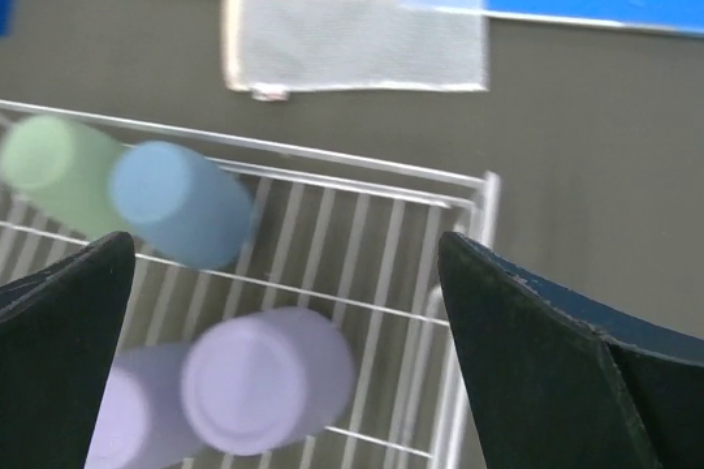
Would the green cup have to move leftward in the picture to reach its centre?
No.
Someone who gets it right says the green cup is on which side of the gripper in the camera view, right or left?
Left.
